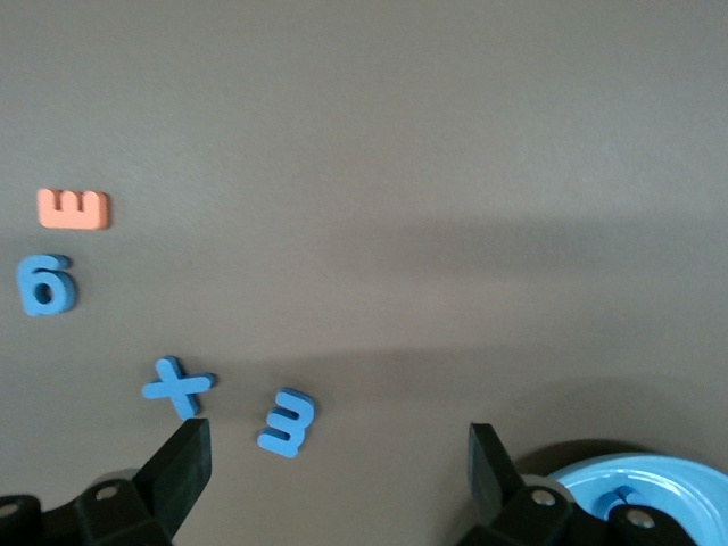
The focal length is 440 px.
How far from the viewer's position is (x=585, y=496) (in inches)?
10.62

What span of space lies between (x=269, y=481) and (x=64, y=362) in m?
0.137

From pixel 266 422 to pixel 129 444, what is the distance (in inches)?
3.31

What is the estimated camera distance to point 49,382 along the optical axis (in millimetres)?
250

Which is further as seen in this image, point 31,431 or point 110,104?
point 31,431

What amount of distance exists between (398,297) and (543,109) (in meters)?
0.131

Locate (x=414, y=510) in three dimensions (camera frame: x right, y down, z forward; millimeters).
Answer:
(29, 145, 273)

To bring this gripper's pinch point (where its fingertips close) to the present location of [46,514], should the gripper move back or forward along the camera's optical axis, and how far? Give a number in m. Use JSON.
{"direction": "back", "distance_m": 0.060}

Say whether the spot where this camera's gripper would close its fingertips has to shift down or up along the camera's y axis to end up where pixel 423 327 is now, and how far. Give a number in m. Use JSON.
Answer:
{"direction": "up", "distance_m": 0.034}

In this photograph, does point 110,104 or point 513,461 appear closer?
point 110,104

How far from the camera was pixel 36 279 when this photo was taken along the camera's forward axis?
0.234 m

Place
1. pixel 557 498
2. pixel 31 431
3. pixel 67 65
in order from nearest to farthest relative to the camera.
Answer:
pixel 557 498 < pixel 67 65 < pixel 31 431

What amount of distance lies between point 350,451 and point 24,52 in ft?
0.911

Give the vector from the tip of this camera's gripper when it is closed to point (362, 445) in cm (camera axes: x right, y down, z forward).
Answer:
(0.7, 3.9, 10.0)

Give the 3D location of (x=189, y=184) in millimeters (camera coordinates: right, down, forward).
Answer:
(-96, -50, 238)

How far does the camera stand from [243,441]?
10.27 inches

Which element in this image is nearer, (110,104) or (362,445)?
(110,104)

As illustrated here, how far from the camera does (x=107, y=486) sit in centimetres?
10.7

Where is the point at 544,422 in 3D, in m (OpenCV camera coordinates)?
(0.108, 0.089, 0.268)

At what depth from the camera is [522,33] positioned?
0.234 meters

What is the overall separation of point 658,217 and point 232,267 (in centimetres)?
24.5

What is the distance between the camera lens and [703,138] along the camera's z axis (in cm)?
24.7

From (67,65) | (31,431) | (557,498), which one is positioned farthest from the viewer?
(31,431)

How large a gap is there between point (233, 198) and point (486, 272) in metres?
0.147

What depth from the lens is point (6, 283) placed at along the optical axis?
0.790ft

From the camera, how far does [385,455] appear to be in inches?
10.49

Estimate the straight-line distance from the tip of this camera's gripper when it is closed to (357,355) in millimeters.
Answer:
94
